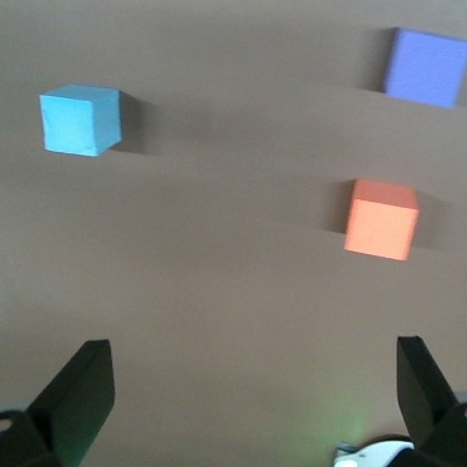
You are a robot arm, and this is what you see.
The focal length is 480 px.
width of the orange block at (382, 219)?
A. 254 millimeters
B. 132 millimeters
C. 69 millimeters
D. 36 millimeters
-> C
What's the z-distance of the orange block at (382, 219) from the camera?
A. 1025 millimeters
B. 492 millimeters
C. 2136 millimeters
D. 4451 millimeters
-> B
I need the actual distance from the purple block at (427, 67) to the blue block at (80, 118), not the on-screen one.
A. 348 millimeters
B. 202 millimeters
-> A
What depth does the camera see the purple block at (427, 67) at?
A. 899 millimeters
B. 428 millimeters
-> B
